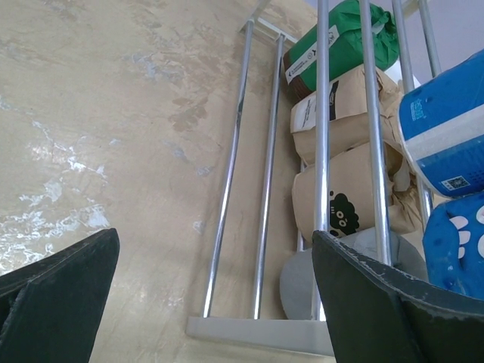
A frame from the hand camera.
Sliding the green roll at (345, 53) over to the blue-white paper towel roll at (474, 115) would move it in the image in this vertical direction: down.
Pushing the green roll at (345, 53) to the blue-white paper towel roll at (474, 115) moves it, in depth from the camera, closer
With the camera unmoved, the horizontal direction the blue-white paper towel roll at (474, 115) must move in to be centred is left.
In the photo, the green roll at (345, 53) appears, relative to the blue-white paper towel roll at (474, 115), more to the left.
